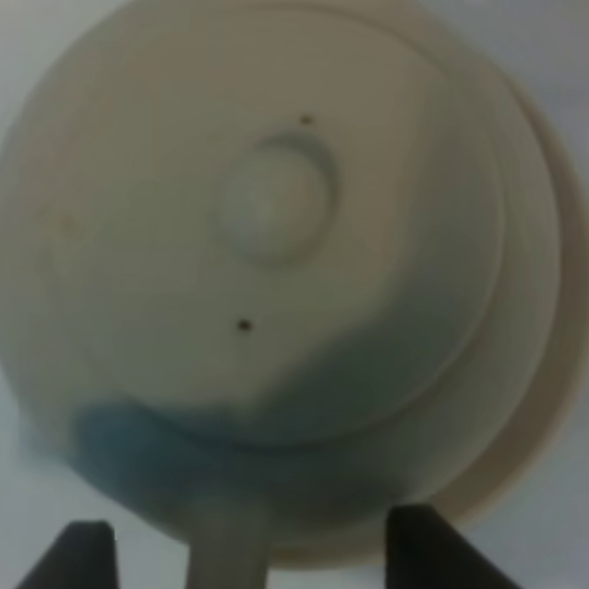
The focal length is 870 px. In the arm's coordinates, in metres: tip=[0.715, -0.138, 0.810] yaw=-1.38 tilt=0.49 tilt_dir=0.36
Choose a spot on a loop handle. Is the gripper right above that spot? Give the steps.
Loop handle: pixel (226, 583)
Spot straight below the gripper: (228, 553)
Error right in the picture ≈ 0.000 m
Error up in the picture ≈ -0.003 m
Picture right, in the arm's axes = (cos(yaw), sin(yaw)) = (cos(-1.38), sin(-1.38)) = (0.190, -0.982)
Picture up, in the arm's axes = (-sin(yaw), cos(yaw)) = (0.982, 0.190)
Move = error right × picture right + error up × picture up = 0.000 × (0.190, -0.982) + (-0.003) × (0.982, 0.190) = (-0.003, -0.001) m
Goal = tip + move = (0.715, -0.138) + (-0.003, -0.001) = (0.712, -0.139) m
Distance to move = √((-0.003)² + (-0.001)²) = 0.003 m
Lined up (within 0.02 m)? 0.003 < 0.02, so yes
